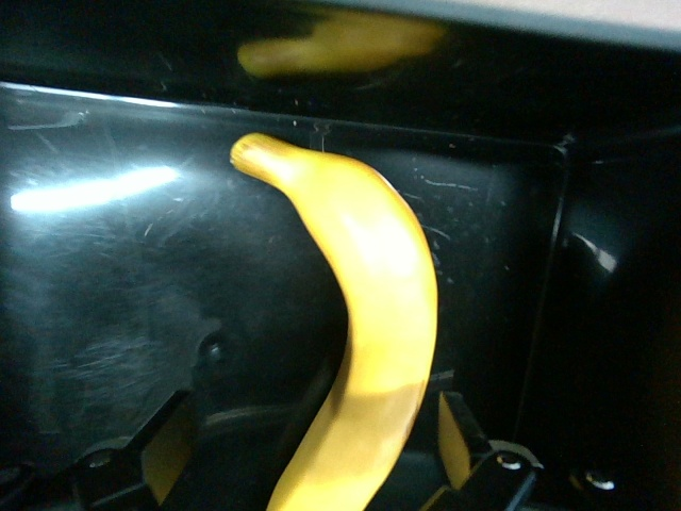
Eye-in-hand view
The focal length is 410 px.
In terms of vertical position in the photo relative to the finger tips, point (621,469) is further down.
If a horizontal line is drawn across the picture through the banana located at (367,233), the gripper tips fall below it.
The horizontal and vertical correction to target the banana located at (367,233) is 1.9 cm right and 7.3 cm up.
